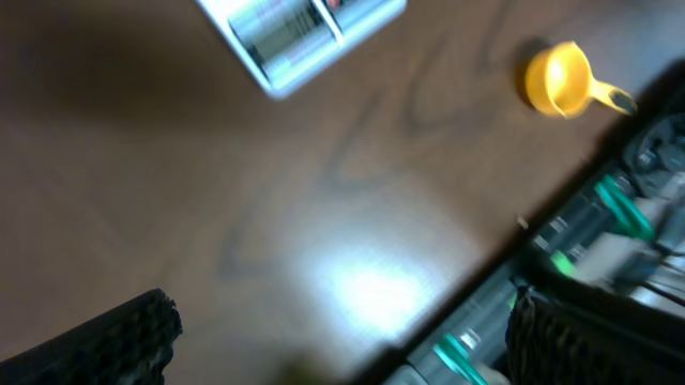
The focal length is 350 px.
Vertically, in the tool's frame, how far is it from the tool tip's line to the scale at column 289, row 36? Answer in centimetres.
Up: 6.2 cm.

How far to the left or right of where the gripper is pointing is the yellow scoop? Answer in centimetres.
Right: 22.3 cm.

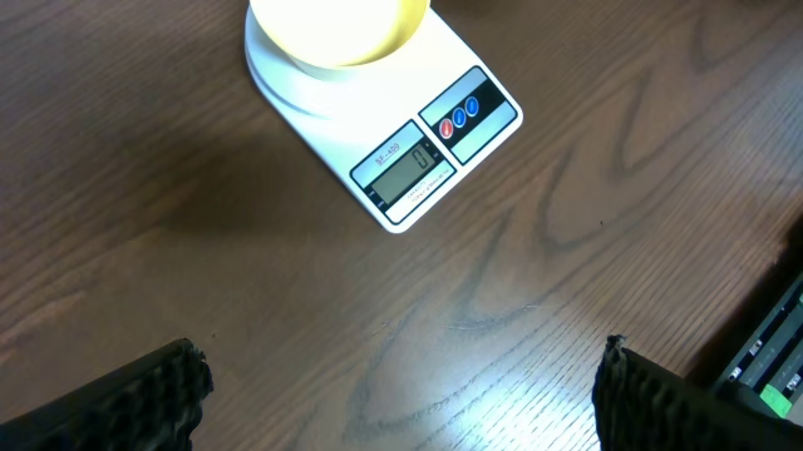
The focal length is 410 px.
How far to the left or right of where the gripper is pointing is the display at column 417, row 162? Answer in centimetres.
Right: 1.0 cm.

